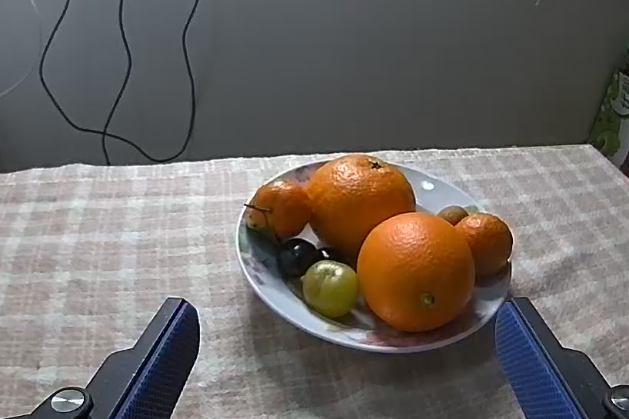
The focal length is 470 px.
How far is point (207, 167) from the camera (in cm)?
39.9
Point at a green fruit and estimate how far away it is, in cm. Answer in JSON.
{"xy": [329, 289], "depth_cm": 25.7}
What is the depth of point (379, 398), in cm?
23.6
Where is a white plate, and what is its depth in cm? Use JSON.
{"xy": [281, 309], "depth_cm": 24.3}
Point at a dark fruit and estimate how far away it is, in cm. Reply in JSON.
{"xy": [296, 257], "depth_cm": 28.0}
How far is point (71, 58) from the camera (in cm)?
54.5
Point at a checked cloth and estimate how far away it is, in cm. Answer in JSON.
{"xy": [10, 281], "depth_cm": 25.8}
